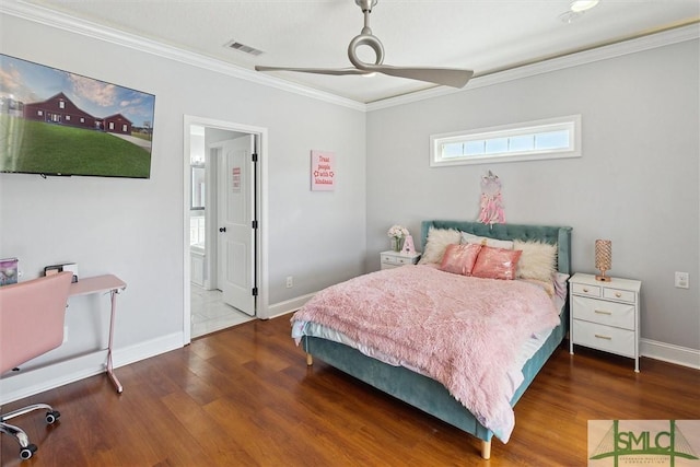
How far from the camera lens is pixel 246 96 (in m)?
3.75

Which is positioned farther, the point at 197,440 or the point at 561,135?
the point at 561,135

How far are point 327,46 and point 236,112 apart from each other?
1201mm

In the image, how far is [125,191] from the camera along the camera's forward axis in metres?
2.96

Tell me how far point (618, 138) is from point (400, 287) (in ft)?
7.86

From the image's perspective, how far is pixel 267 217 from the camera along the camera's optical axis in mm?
4008

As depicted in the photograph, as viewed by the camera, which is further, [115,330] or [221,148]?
[221,148]

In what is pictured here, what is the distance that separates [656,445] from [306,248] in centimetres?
355

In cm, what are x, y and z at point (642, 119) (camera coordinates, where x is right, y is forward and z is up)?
(254, 303, 99)

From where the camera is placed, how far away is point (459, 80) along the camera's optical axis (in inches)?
87.7

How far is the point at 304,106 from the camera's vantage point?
434cm

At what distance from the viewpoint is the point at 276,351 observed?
3.27m

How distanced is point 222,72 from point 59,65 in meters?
1.32

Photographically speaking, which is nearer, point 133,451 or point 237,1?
point 133,451

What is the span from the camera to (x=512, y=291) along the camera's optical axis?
2.82m

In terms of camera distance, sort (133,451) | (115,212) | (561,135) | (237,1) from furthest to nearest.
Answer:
(561,135) > (115,212) > (237,1) > (133,451)

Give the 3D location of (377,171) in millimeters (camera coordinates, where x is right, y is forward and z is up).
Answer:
(408, 5098, 912)

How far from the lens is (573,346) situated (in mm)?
3268

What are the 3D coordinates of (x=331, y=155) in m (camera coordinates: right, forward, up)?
(-0.24, 4.70, 1.05)

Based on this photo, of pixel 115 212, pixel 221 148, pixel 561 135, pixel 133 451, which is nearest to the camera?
pixel 133 451

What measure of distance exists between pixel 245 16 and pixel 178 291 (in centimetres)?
245

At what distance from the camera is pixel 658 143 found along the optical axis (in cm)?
296

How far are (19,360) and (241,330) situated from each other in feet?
6.58
